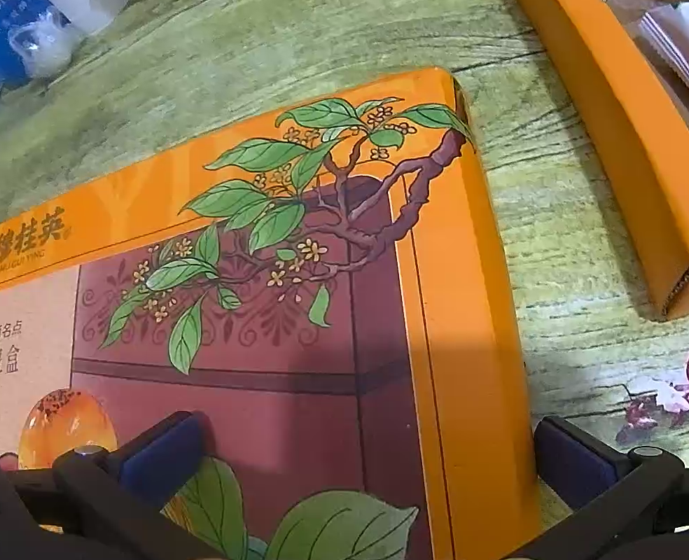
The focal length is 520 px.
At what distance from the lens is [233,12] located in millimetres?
309

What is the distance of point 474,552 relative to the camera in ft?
0.34

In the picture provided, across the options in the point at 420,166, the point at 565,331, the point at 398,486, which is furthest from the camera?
the point at 565,331

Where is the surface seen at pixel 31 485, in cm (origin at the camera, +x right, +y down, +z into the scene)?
(-5.8, 3.7, 7.9)

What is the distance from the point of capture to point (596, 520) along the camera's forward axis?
0.207 ft

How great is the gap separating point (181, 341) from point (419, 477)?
3.18 inches

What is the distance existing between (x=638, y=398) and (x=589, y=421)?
18 millimetres

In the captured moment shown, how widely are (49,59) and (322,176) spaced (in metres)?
0.35

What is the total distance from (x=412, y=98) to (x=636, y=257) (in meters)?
0.10

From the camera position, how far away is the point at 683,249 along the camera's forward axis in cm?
11.4

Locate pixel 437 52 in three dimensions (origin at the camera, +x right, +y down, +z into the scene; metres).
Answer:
(0.044, -0.110, 0.234)

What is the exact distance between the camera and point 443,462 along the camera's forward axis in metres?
0.11

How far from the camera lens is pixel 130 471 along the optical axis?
9.9cm

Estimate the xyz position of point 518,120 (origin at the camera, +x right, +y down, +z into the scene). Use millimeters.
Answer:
(72, -67, 204)

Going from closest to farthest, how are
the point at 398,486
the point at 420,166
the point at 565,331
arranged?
the point at 398,486, the point at 420,166, the point at 565,331

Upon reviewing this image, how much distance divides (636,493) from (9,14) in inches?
19.63

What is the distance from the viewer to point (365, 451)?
12.1 cm

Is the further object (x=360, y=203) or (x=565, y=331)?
(x=565, y=331)

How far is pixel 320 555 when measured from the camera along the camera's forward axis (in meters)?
0.12

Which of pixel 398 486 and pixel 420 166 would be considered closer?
pixel 398 486

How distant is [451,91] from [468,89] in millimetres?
74

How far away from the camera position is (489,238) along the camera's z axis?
136 millimetres

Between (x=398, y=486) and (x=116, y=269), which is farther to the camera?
(x=116, y=269)
